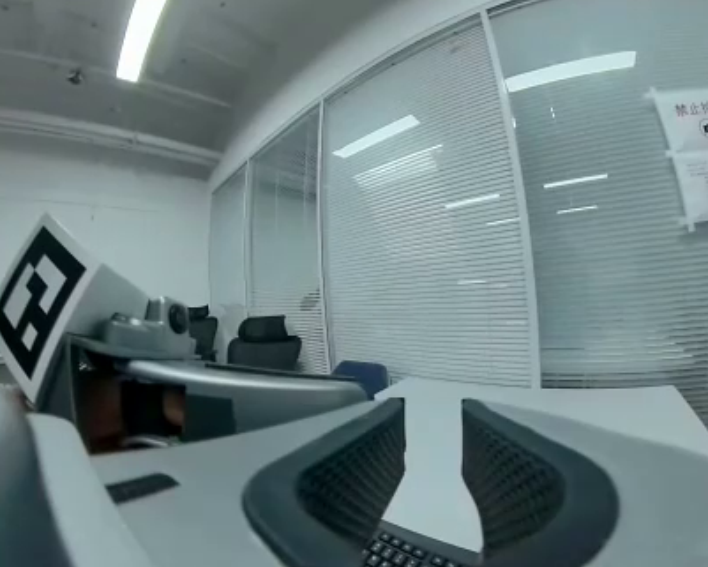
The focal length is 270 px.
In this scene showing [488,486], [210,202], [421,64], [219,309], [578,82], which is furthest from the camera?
[210,202]

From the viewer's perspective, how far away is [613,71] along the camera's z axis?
44.8cm

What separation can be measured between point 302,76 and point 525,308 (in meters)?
2.209

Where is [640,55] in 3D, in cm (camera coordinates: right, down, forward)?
(90.1, -79.7, 35.9)

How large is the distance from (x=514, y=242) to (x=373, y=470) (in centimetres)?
90.0

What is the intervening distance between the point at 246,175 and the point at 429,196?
1.976 metres

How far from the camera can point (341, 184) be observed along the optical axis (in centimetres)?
142.5

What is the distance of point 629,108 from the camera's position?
0.440m

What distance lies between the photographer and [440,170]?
0.983 meters

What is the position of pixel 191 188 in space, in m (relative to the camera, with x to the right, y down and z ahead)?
(-2.092, -1.138, 3.163)

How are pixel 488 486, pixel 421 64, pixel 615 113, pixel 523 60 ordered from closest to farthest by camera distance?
pixel 488 486, pixel 615 113, pixel 523 60, pixel 421 64

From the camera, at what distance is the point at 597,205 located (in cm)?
57.0

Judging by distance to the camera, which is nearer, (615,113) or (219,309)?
(615,113)

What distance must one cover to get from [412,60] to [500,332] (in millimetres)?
1372

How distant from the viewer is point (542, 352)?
2.372ft

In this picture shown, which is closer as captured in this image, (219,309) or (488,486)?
(488,486)

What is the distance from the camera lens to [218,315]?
2.961m

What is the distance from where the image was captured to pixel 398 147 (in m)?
1.142

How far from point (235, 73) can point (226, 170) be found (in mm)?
1189

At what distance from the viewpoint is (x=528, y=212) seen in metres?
0.740

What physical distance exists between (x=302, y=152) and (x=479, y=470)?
1949 mm

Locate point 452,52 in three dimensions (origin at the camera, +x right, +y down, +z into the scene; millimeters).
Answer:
(387, -1077, 911)

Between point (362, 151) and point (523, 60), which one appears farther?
point (362, 151)
